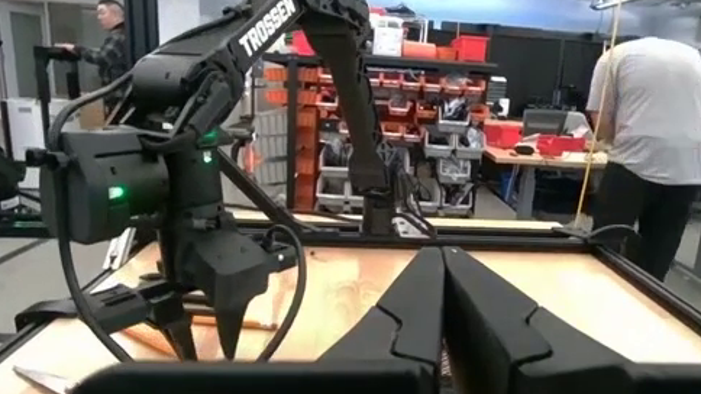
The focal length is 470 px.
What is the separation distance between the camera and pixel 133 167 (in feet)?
1.139

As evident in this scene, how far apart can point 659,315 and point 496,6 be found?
4.548m

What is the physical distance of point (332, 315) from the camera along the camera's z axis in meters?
0.542

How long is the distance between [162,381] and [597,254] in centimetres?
81.8

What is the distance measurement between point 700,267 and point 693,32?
3075mm

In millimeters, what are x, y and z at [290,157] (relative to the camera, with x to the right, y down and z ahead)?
(-289, -197, 2340)

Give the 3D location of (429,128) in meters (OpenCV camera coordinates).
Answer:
(0.374, -0.323, 2.170)

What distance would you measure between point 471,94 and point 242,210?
1587mm

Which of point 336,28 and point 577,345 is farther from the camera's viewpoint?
point 336,28

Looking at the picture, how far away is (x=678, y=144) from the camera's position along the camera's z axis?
4.817 ft

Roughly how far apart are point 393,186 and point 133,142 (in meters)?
0.448

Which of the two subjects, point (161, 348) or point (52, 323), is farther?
point (52, 323)

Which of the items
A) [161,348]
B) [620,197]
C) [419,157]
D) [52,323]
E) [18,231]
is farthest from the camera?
[419,157]

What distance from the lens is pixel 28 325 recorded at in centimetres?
51.4

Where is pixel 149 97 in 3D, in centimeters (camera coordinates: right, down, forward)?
(-15.4, -7.7, 37.5)

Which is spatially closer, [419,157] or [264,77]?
[419,157]

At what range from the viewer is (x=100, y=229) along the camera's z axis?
327 millimetres

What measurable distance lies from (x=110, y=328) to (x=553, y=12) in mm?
4965

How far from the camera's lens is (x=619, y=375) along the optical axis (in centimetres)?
3.4

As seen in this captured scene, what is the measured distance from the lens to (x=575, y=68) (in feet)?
12.276

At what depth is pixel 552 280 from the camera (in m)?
0.646

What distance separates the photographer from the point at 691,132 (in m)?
1.465

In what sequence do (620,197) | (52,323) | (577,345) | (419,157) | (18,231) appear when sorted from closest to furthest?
(577,345)
(52,323)
(18,231)
(620,197)
(419,157)
